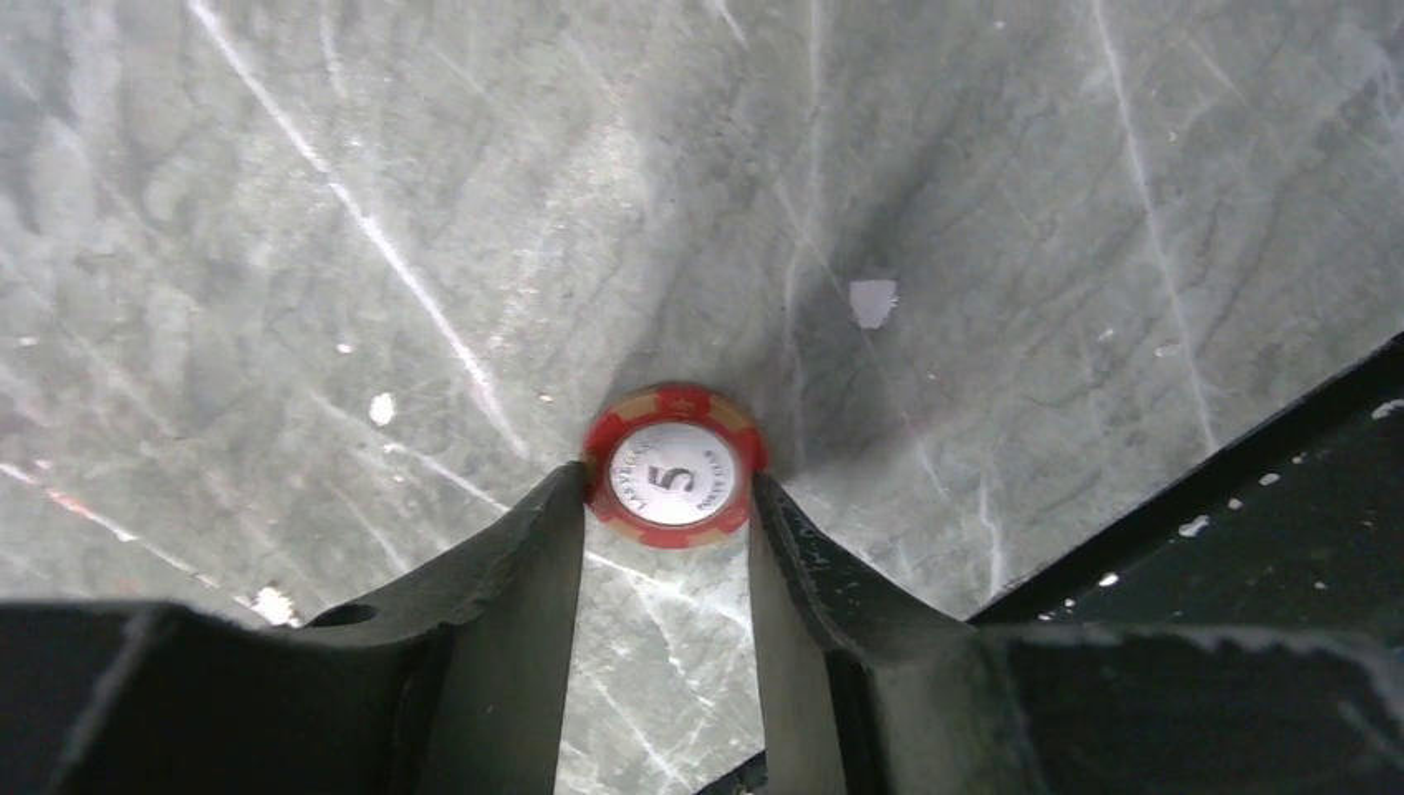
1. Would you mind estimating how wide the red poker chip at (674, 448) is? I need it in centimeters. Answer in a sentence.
From the image, the width of the red poker chip at (674, 448) is estimated at 3.7 centimeters.
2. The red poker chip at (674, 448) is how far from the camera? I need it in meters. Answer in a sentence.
The red poker chip at (674, 448) appears at a camera distance of 0.147 meters.
